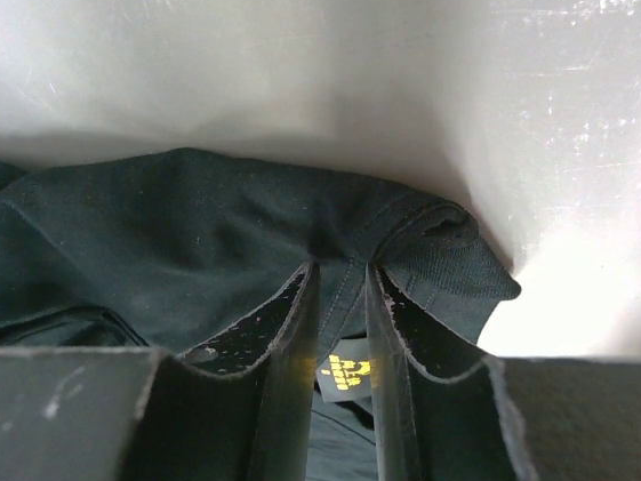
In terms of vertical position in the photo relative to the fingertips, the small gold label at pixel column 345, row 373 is further down.
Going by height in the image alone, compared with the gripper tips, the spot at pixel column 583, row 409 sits lower.
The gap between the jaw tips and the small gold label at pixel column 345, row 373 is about 7.7 cm.
